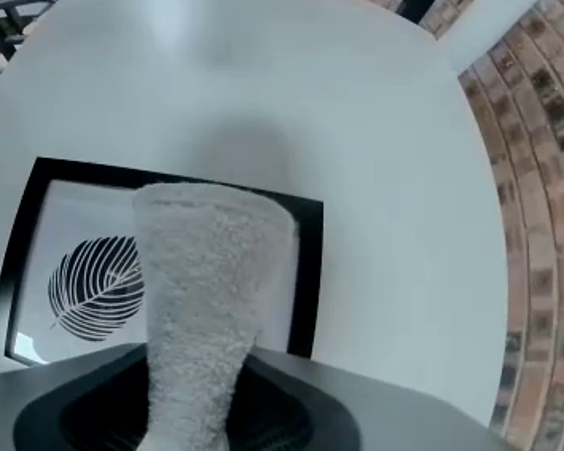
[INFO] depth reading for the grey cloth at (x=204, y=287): 8 cm
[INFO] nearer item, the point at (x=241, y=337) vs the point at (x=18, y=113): the point at (x=241, y=337)
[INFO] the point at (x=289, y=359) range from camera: 9 cm
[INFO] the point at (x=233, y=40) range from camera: 20 cm
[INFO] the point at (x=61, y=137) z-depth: 12 cm
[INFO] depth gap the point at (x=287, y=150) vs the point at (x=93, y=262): 7 cm
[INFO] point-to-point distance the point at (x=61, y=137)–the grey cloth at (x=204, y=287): 17 cm
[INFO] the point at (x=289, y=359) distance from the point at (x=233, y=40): 26 cm
